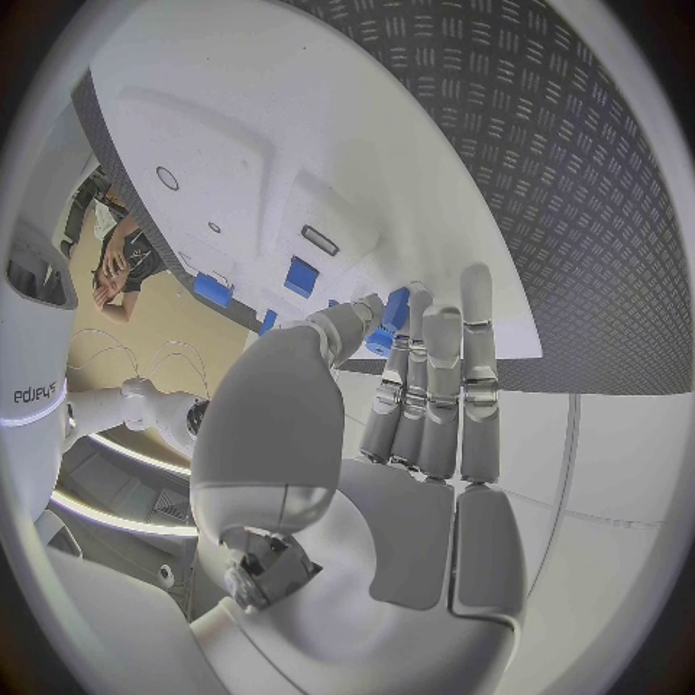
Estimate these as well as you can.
Relative to the camera, the spot at pixel (249,196) sits at a depth of 92 millimeters.
Going straight from the spot at pixel (362,255) to the spot at pixel (200,243) covers 192 millimeters.
For the spot at pixel (230,220) versus the spot at pixel (361,187), closer to the camera is the spot at pixel (361,187).
Of the spot at pixel (200,243) and the spot at pixel (388,174), the one with the larger depth is the spot at pixel (200,243).
As for the spot at pixel (396,306) and the spot at pixel (362,255), the farther away is the spot at pixel (396,306).
